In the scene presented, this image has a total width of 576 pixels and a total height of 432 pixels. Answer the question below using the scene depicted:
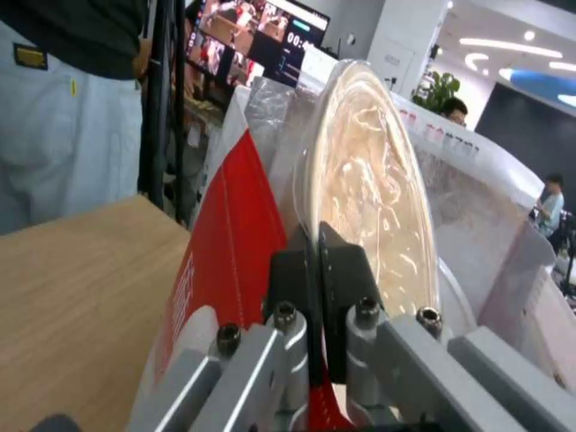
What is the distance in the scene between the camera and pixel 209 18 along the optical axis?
4.000ft

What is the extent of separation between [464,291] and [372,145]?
7.33 inches

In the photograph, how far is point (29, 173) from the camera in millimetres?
589

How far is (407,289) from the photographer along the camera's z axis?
21.3 cm

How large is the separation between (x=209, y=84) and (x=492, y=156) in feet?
3.940

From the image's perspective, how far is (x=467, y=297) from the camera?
308 mm

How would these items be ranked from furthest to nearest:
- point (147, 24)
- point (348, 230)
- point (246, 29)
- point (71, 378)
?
point (246, 29)
point (147, 24)
point (71, 378)
point (348, 230)

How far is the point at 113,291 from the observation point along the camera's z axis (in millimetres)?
391

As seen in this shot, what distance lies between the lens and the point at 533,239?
27.9 cm

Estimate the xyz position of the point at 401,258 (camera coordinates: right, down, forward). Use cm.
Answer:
(8.5, 2.1, 21.7)

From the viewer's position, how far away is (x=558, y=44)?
13.184 ft

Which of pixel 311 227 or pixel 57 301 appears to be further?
pixel 57 301

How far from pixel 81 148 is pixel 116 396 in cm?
47.5

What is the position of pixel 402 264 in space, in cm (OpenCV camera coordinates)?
(8.5, 2.4, 21.6)

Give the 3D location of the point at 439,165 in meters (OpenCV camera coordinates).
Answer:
(0.168, -0.045, 0.322)

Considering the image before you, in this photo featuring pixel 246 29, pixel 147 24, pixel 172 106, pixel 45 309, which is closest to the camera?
pixel 45 309

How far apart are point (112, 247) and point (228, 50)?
94.3 centimetres

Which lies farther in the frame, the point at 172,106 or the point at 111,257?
the point at 172,106

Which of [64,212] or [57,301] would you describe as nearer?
[57,301]

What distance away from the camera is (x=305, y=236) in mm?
139

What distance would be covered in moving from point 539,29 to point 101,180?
5484 mm

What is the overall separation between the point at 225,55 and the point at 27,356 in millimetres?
1106

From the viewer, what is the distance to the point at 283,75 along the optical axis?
1148 millimetres
